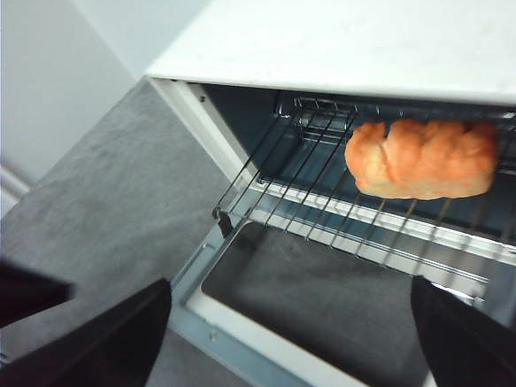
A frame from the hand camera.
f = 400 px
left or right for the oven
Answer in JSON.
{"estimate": "right"}
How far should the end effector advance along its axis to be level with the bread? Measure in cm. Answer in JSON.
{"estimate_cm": 15.8}
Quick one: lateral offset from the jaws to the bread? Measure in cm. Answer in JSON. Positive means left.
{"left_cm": -9.0}
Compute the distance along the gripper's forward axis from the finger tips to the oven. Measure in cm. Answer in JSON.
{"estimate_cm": 13.8}
